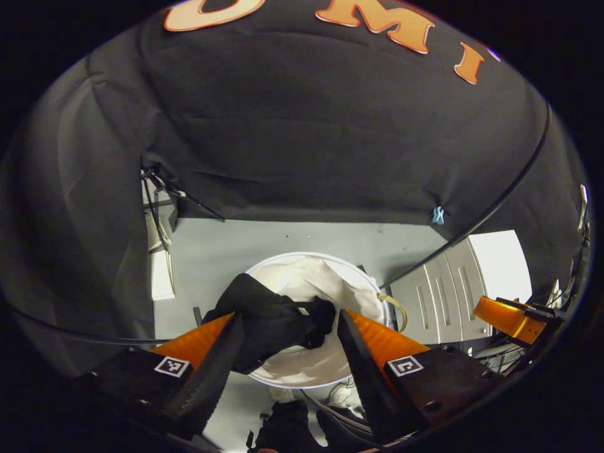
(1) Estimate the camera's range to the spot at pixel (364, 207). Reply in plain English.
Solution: The spot at pixel (364, 207) appears at a camera distance of 104.6 centimetres.
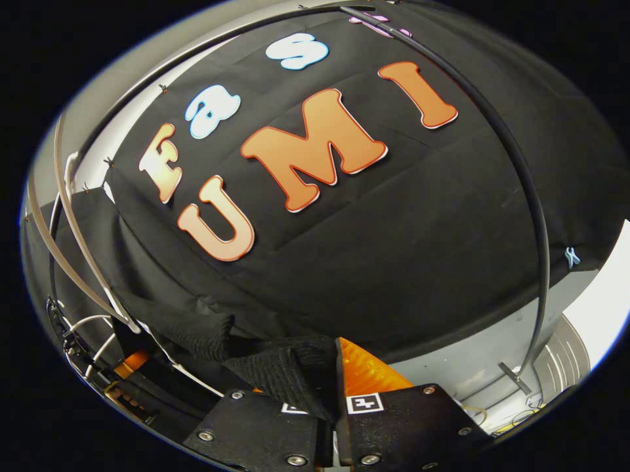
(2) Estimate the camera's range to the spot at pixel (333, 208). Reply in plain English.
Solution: The spot at pixel (333, 208) appears at a camera distance of 62.9 centimetres.
